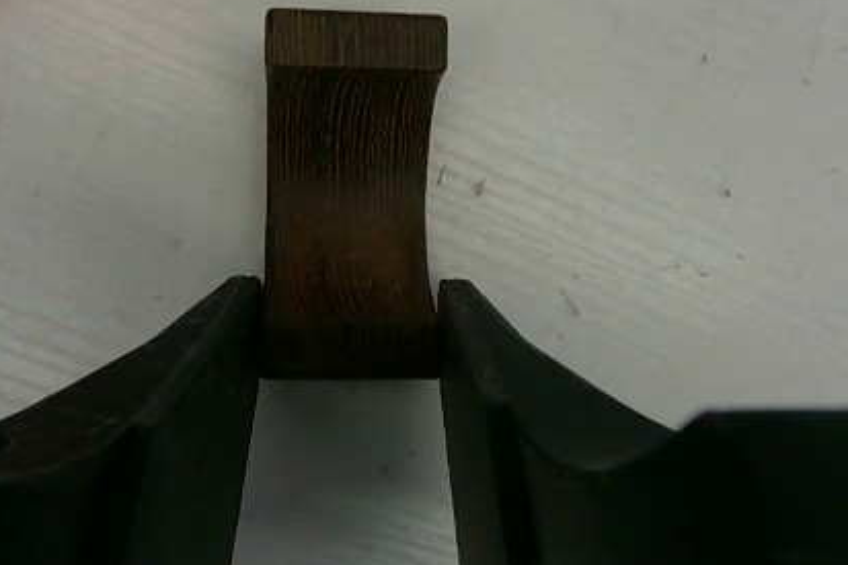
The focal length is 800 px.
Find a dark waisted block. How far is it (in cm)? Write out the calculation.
Location: (354, 144)
Endpoints: (349, 378), (356, 12)
Span in the image = √((356 - 349)² + (378 - 12)²) = 366 px
Physical span ≈ 6.2 cm
Depth = focal length · physical span / span in the image = 800 · 6.2 / 366 = 13.6 cm
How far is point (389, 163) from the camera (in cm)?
14.4
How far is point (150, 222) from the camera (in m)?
0.154
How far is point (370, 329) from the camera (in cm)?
13.8
